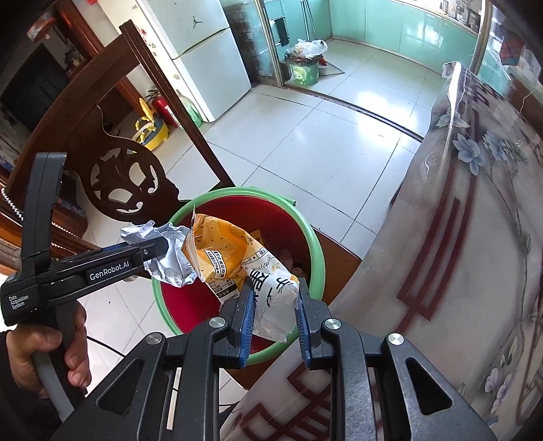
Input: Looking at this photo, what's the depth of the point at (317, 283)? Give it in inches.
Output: Looks like 8.6 in.
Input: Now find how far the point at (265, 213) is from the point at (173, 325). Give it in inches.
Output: I get 8.6 in.
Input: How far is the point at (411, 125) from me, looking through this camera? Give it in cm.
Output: The camera is 103.9 cm from the point at (411, 125).
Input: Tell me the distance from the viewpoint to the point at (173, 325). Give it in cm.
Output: The camera is 24.7 cm from the point at (173, 325).
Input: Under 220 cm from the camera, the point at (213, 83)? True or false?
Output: true
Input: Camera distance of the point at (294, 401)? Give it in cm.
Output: 12.7 cm from the camera.
